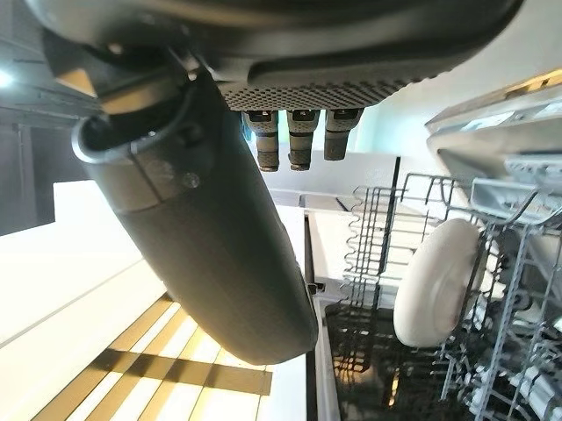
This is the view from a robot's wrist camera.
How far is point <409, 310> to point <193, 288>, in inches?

About 12.8 in, straight-line.

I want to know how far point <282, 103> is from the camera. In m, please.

0.089 m.

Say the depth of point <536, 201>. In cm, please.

It's roughly 39.7 cm from the lens.

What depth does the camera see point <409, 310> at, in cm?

Roughly 32.2 cm.

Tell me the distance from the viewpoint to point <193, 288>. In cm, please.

The camera is 6.6 cm from point <193, 288>.

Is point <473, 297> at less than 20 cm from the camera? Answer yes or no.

no

